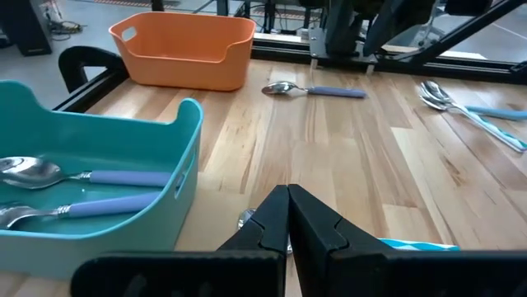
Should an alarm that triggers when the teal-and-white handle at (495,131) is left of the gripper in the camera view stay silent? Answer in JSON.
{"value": "yes"}

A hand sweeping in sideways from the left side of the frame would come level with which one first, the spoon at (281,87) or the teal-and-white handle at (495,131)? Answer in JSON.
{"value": "the spoon"}

